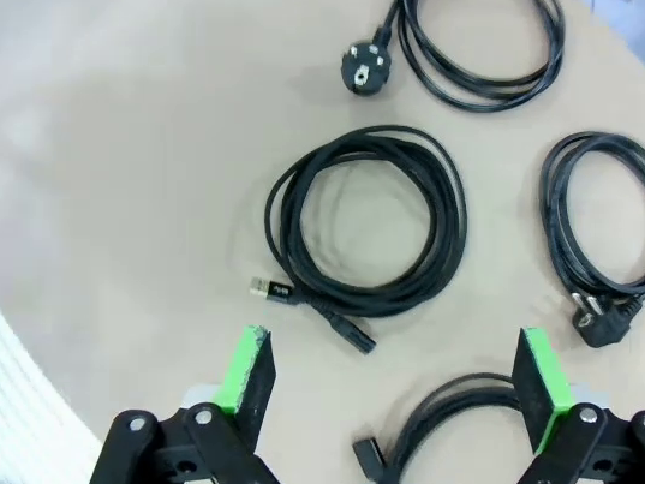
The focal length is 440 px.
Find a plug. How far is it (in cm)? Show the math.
Pixel: (366, 63)
Endpoints: (341, 64), (389, 64)
Apparent size = 389 - 341 = 48 px
Physical size ≈ 3.4 cm
Distance from the camera = focal length × physical size / apparent size = 440 × 3.4 / 48 = 31.2 cm
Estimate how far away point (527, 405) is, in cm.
12.3
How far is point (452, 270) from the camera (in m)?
0.312
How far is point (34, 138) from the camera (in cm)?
29.8
